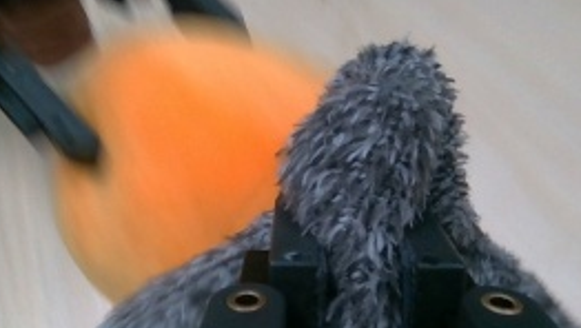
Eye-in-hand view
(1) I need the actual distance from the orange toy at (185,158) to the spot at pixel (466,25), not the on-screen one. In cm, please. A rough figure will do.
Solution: 27 cm
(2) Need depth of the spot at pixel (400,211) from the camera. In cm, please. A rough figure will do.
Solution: 8 cm
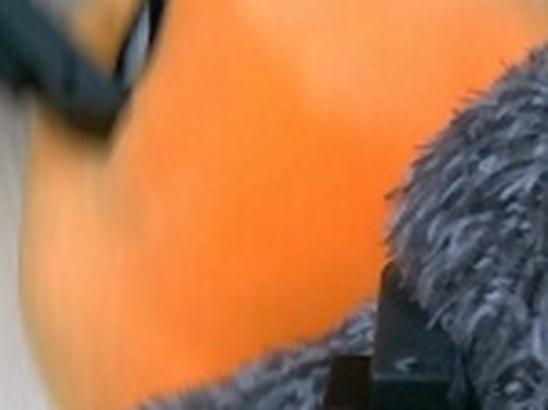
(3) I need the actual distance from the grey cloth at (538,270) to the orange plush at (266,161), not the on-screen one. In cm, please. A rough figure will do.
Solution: 7 cm
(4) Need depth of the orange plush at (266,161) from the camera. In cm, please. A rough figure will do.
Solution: 14 cm
